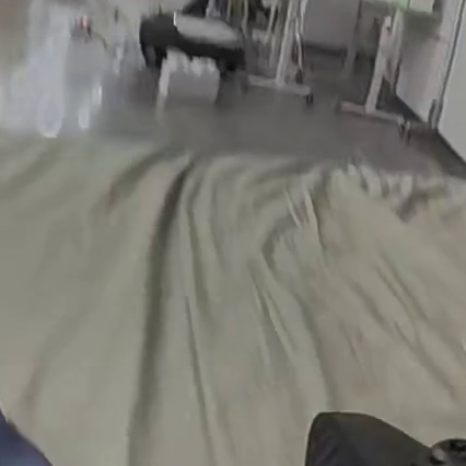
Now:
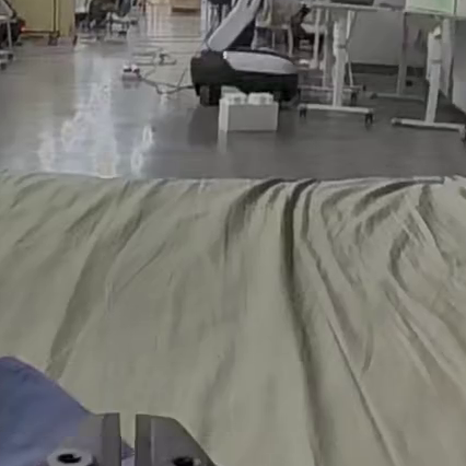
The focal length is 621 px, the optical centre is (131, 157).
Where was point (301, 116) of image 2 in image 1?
[243, 89]
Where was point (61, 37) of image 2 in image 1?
out of view
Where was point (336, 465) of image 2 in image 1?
[152, 430]
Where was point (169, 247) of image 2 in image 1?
[53, 203]
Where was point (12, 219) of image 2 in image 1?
out of view
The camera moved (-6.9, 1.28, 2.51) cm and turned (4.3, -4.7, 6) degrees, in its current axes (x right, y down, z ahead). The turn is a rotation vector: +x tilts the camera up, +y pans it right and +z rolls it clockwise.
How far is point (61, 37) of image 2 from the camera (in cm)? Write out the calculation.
Match in image 1: out of view, so can't triangulate
Depth: about 703.4 cm
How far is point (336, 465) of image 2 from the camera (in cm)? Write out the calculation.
Match in image 1: (152, 430)
Lens distortion: too large to triangulate
Depth: about 37.5 cm
